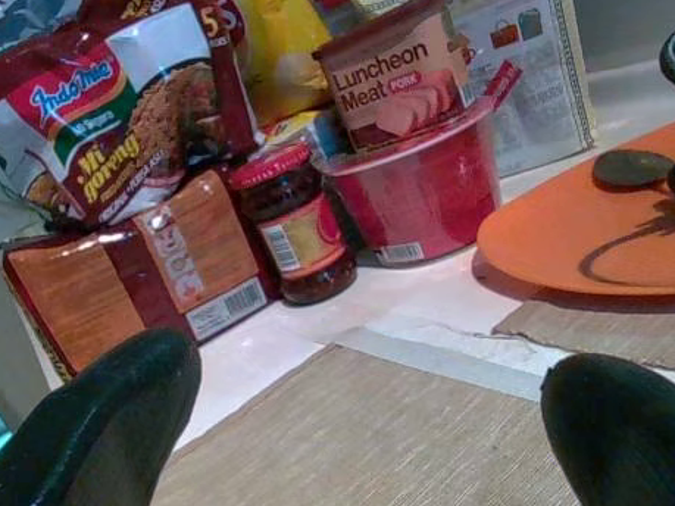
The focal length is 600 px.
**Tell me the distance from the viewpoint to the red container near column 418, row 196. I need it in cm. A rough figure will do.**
39 centimetres, roughly.

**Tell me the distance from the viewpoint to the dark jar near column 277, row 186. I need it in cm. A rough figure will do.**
40 centimetres, roughly.

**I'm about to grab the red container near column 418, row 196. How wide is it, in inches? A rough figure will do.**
Maybe 4 inches.

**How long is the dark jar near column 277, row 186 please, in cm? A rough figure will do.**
I'd guess 11 centimetres.

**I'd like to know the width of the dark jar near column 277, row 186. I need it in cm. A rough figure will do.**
Best guess: 5 centimetres.

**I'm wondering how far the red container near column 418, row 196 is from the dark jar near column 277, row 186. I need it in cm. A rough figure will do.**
I'd say 9 centimetres.

